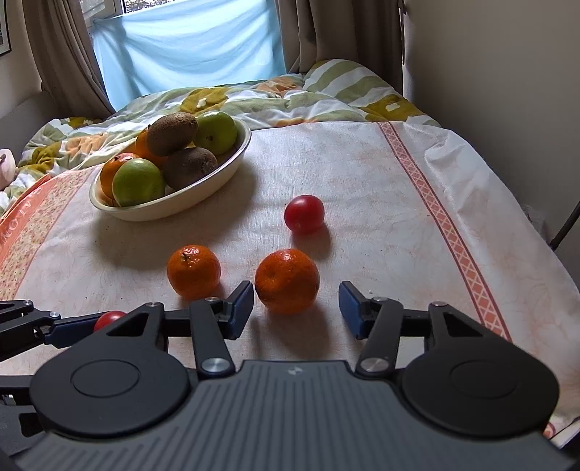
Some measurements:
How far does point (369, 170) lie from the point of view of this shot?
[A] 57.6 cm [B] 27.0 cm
B
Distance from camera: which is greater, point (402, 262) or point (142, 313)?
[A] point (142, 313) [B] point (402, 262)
B
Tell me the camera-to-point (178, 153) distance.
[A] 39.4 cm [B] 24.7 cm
B
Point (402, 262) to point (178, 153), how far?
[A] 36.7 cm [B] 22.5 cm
B
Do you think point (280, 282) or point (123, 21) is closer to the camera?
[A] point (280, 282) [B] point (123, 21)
A
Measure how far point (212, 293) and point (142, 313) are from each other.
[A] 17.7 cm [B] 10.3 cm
B
